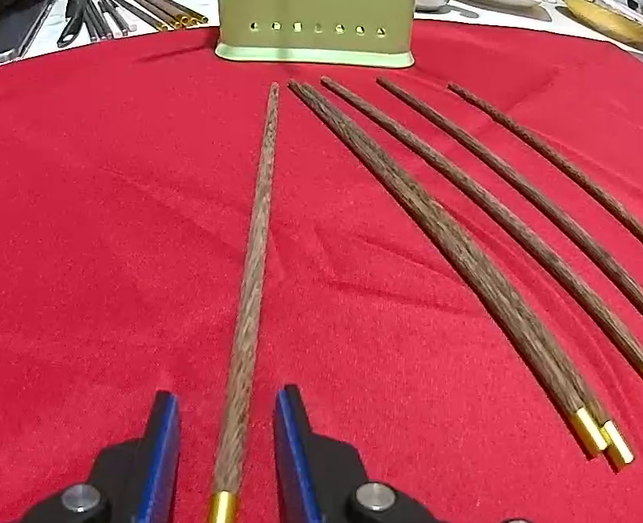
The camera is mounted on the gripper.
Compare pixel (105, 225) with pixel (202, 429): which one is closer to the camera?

pixel (202, 429)

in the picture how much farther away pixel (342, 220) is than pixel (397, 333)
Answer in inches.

roughly 1.5 inches

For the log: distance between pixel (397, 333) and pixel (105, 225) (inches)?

roughly 4.7 inches

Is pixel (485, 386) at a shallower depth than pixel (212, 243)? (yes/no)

yes

